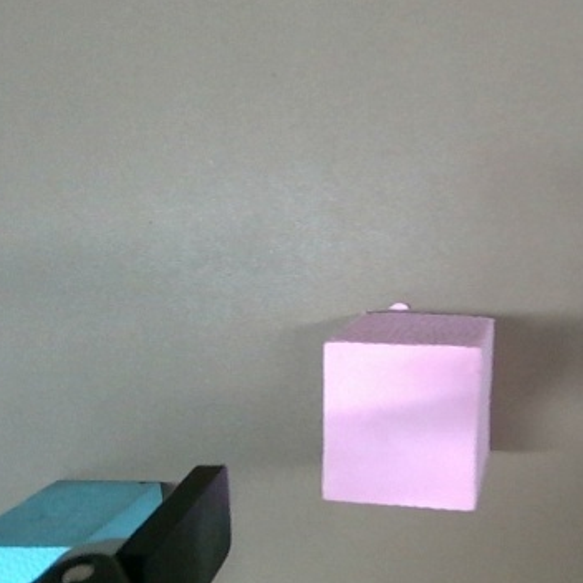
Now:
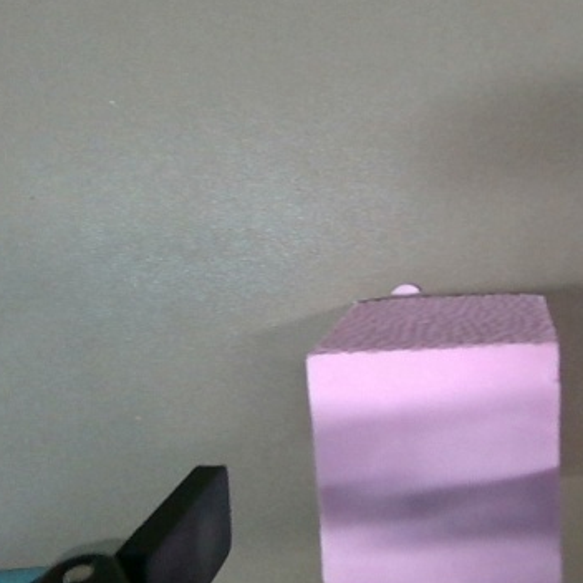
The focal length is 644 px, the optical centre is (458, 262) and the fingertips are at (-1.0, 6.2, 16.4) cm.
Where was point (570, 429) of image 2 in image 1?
[497, 415]
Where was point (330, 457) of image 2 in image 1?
[334, 412]
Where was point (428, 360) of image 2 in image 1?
[404, 352]
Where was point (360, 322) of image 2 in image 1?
[363, 325]
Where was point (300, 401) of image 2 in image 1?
[318, 375]
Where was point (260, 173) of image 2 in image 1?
[306, 217]
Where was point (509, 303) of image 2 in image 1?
[466, 321]
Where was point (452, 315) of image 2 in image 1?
[425, 326]
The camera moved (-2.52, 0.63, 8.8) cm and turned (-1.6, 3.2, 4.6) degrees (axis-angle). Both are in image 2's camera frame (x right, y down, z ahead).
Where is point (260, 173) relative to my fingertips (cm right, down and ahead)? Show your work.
Same point in image 1: (306, 217)
Lens distortion: small
Corrected for the turn = (306, 217) rotated by (1.6, -3.2, -4.6) degrees = (263, 212)
Shift in y = 212 - 173 = 39 px
Pixels from centre = 212 - 262 = -50 px
Depth = (focal length · move down - pixels from centre · move ahead) / shift = (644 · 0.63 - (-50) · 8.8) / 39 = (405.72 - (-440)) / 39 = 845.72 / 39 = 21.7 cm
Right of the camera = (x - centre x) · depth / focal length = (260 - 458) · 21.7 / 644 = -6.7 cm
Down from the camera = (y - centre y) · depth / focal length = (173 - 262) · 21.7 / 644 = -3.0 cm
Offset = (right, down, depth) - fingertips = (-6.7, -3.0, 21.7) - (-1.0, 6.2, 16.4) = (-5.7, -9.2, 5.3) cm
Would the fingertips close on that exact spot? no
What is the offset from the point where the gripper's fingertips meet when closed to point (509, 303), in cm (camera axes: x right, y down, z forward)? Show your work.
Same point in image 1: (466, 321)
Lens distortion: small
Corrected for the turn = (466, 321) rotated by (1.6, -3.2, -4.6) degrees = (434, 304)
Shift in x = 434 - 509 = -75 px
Pixels from centre = 434 - 458 = -24 px
Depth = (focal length · move right - pixels from centre · move ahead) / shift = (644 · (-2.52) - (-24) · 8.8) / (-75) = (-1622.88 - (-211.2)) / (-75) = -1411.68 / (-75) = 18.8 cm
Right of the camera = (x - centre x) · depth / focal length = (509 - 458) · 18.8 / 644 = 1.5 cm
Down from the camera = (y - centre y) · depth / focal length = (303 - 262) · 18.8 / 644 = 1.2 cm
Offset = (right, down, depth) - fingertips = (1.5, 1.2, 18.8) - (-1.0, 6.2, 16.4) = (2.5, -5.0, 2.4) cm
Would the fingertips close on that exact spot? no
